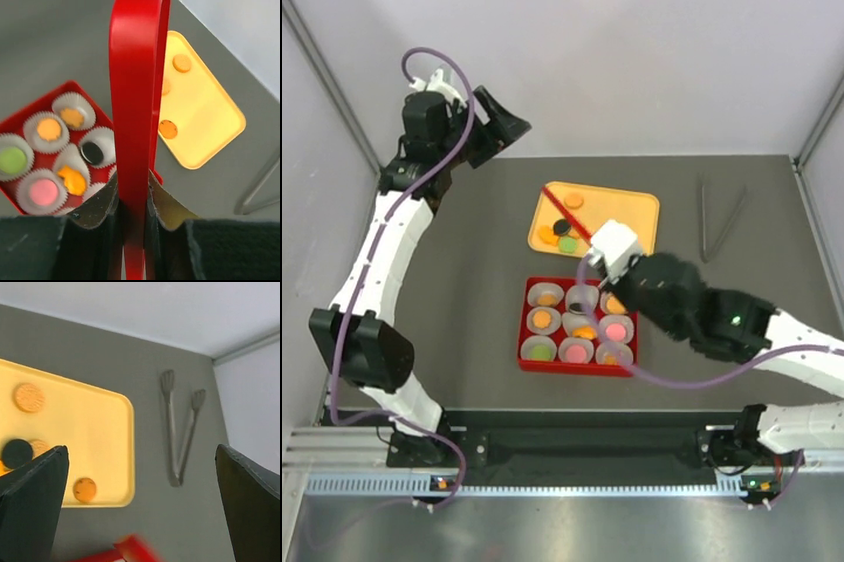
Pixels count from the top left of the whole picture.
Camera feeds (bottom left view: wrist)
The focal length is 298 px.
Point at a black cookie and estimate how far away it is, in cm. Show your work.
Pixel: (15, 451)
Edge pixels: (1, 460), (30, 445)
Apparent size = √((30 − 1)² + (460 − 445)²) = 33 px
True size ≈ 4.5 cm
Depth = focal length × true size ÷ apparent size = 298 × 4.5 ÷ 33 = 40.6 cm
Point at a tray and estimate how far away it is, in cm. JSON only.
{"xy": [86, 422], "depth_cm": 55.0}
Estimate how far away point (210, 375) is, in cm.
88.8
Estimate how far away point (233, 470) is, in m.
0.115
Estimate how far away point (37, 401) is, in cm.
48.6
